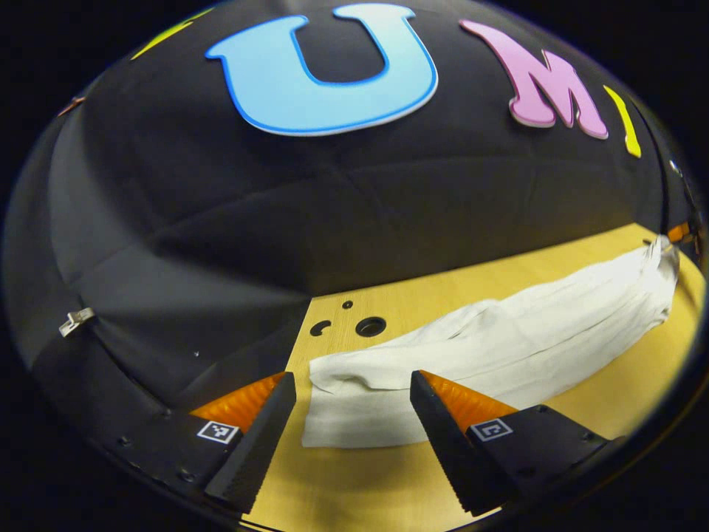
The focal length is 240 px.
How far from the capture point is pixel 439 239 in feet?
1.226

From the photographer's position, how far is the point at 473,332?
0.945 ft

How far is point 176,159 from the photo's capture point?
24.3 cm

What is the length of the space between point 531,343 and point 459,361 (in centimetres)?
10.7

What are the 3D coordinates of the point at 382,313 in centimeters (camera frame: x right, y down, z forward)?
(4.9, 9.4, 39.9)

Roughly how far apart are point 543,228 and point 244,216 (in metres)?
0.546

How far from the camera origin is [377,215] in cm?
34.0

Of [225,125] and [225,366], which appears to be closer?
[225,125]

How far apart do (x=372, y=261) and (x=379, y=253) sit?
0.021m

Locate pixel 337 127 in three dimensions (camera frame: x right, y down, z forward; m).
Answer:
(-0.021, -0.191, 0.241)

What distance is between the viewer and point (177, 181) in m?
0.265

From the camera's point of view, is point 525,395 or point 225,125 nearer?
point 525,395

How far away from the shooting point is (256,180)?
0.287m

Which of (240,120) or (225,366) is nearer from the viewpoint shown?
(240,120)

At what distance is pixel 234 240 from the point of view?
13.59 inches

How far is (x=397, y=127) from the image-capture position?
9.80 inches

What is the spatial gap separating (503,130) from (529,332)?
0.331 m

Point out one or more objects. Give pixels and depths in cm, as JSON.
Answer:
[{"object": "white crumpled cotton trousers", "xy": [492, 347], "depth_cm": 25.5}]
